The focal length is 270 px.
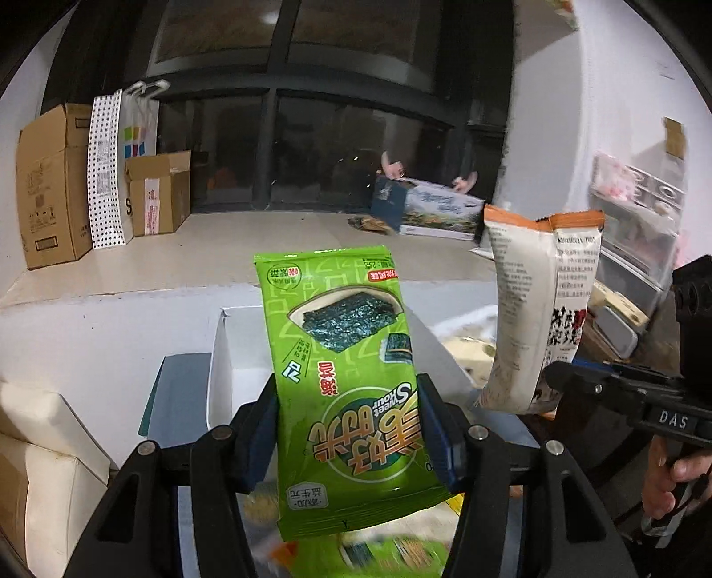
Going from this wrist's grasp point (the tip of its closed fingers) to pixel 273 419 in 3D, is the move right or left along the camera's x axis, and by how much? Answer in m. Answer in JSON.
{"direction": "left", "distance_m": 0.029}

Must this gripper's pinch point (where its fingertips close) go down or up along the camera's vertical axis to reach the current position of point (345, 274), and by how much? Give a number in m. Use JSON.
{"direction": "up", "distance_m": 0.051}

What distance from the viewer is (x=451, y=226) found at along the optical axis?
818mm

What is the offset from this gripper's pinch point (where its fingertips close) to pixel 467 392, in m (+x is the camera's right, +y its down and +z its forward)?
(0.135, 0.063, 0.155)

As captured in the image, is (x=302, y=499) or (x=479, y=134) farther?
(x=479, y=134)

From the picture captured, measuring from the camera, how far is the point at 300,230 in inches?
26.57

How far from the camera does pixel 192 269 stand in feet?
1.394

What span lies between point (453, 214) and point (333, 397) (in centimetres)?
83.5

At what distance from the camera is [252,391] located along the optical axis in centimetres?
38.3

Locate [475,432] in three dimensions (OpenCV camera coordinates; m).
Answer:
(0.041, 0.041, 0.076)

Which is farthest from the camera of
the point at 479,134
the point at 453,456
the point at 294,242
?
the point at 479,134

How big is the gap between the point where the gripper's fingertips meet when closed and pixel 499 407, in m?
0.112

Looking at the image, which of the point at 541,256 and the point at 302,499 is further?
the point at 541,256

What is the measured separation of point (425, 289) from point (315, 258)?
1.355 ft

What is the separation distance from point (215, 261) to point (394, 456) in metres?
0.480

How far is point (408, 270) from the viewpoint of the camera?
0.540 meters

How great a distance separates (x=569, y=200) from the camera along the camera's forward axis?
1.713ft

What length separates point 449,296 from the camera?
54.7 cm

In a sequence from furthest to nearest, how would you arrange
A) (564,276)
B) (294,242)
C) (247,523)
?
(294,242) → (247,523) → (564,276)

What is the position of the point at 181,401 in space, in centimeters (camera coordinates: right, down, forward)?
(-25.3, 14.0, 33.6)

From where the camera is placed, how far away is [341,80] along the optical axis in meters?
0.656

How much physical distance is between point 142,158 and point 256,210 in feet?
1.408

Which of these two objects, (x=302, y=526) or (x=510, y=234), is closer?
(x=302, y=526)

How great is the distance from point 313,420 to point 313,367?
0.071ft

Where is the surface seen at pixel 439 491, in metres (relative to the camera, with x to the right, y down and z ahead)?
(0.038, 0.077, 0.092)

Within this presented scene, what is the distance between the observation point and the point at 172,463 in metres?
0.062

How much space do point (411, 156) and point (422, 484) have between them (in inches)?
41.36
